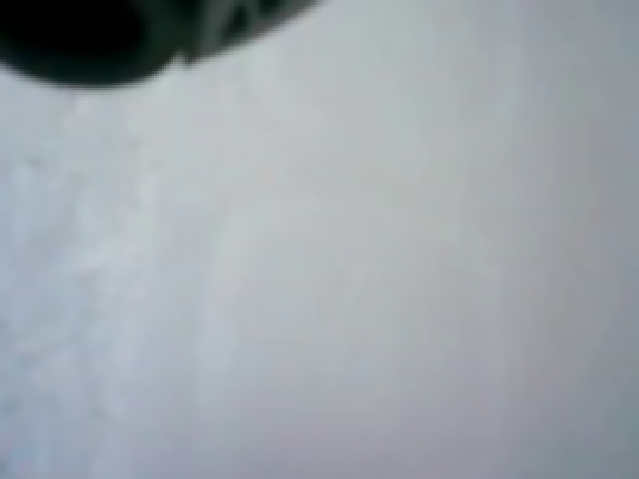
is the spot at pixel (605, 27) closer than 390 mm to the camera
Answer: yep
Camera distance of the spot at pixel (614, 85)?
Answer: 221 mm
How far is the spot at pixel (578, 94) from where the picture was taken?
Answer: 223 mm
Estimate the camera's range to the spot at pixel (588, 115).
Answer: 225 mm
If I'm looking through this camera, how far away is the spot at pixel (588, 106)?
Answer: 224 mm
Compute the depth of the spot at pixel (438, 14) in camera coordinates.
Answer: 218 mm
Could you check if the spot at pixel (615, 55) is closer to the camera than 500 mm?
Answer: yep
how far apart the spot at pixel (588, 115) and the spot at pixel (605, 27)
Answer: 33 mm
